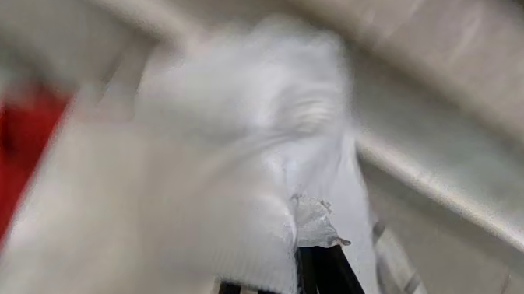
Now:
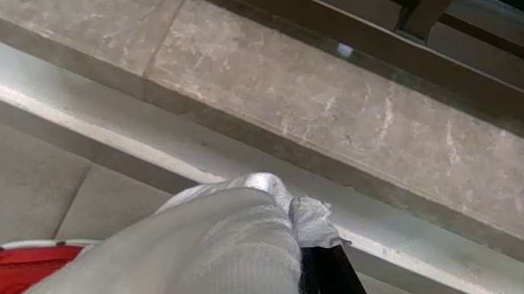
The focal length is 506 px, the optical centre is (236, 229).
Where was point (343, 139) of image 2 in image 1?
[424, 43]
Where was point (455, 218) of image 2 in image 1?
[518, 143]
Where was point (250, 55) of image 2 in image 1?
out of view
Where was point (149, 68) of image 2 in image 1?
out of view
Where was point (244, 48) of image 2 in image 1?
out of view
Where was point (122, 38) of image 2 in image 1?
out of view
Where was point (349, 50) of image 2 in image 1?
out of view
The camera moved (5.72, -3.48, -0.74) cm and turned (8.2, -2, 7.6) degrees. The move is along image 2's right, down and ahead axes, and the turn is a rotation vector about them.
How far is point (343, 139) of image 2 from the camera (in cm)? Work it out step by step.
Match in image 1: (424, 43)
Lens distortion: small
Without the rotation = (424, 43) rotated by (-8.2, 2, -7.6) degrees = (415, 96)
Shift in x = 415 - 343 = 72 px
Pixels from centre = 415 - 236 = 179 px
Depth = (focal length * move right - pixels from centre * move ahead) / shift = (506 * 5.72 - 179 * (-0.74)) / 72 = (2894.32 - (-132.46)) / 72 = 3026.78 / 72 = 42.0 cm
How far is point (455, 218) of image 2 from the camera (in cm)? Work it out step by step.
Match in image 1: (518, 143)
Lens distortion: small
Without the rotation = (518, 143) rotated by (-8.2, 2, -7.6) degrees = (527, 178)
Shift in x = 527 - 455 = 72 px
Pixels from centre = 527 - 236 = 291 px
Depth = (focal length * move right - pixels from centre * move ahead) / shift = (506 * 5.72 - 291 * (-0.74)) / 72 = (2894.32 - (-215.34)) / 72 = 3109.66 / 72 = 43.2 cm
